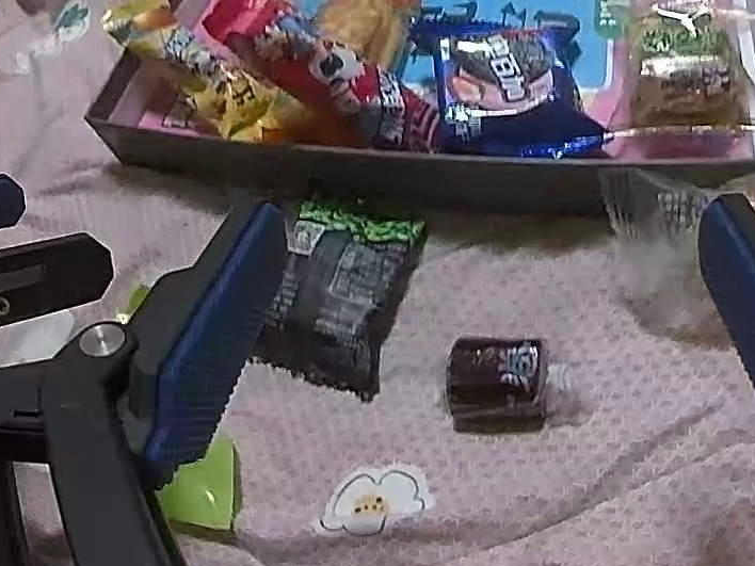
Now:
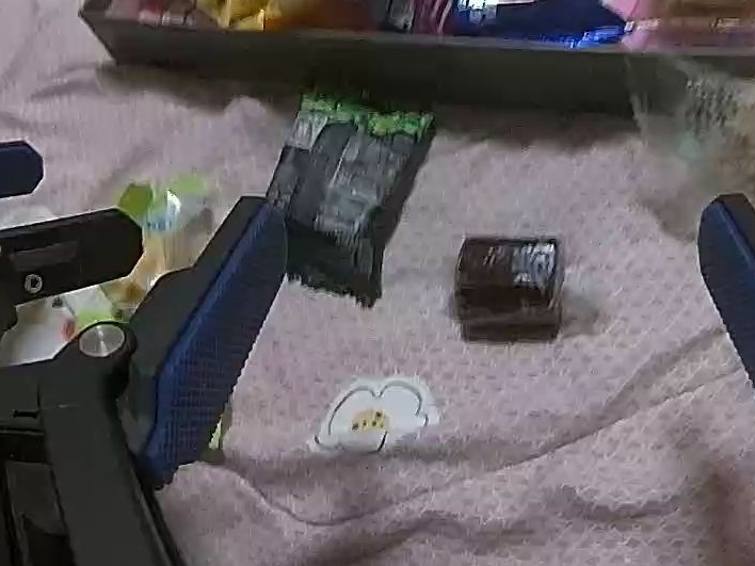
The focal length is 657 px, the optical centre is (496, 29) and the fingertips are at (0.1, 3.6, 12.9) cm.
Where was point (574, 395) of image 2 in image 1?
[559, 481]
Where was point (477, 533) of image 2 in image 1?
out of view
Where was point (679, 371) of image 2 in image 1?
[657, 457]
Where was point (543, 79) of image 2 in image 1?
[526, 188]
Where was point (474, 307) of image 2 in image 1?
[464, 403]
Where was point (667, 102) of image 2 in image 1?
[640, 212]
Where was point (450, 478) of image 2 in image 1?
[445, 555]
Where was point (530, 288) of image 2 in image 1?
[515, 386]
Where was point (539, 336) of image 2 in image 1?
[526, 427]
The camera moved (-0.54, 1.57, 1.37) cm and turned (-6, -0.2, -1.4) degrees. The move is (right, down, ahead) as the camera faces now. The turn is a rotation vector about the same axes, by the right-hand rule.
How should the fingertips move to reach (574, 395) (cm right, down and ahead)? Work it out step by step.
Match in image 1: (559, 481)
Lens distortion: large, but it mostly cancels out here
Corrected for the turn = (559, 481) rotated by (6, 0.2, 1.4) degrees = (548, 388)
Shift in x = 548 - 574 = -26 px
Pixels from centre = 548 - 496 = 52 px
Depth = (focal length * move right - pixels from centre * move ahead) / shift = (657 * (-0.54) - 52 * 1.37) / (-26) = (-354.78 - 71.24) / (-26) = -426.02 / (-26) = 16.4 cm
Right of the camera ~ 2.2 cm
Down from the camera ~ 10.4 cm
Offset = (right, down, depth) - fingertips = (2.2, 10.4, 16.4) - (0.1, 3.6, 12.9) = (2.1, 6.8, 3.5) cm
Between the fingers? no
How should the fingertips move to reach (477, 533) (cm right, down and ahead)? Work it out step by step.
Match in image 1: out of view, so can't triangulate
Depth by eye ~ 13.2 cm
Right of the camera ~ -0.5 cm
Down from the camera ~ 13.0 cm
Offset = (right, down, depth) - fingertips = (-0.5, 13.0, 13.2) - (0.1, 3.6, 12.9) = (-0.6, 9.4, 0.3) cm
Between the fingers? no
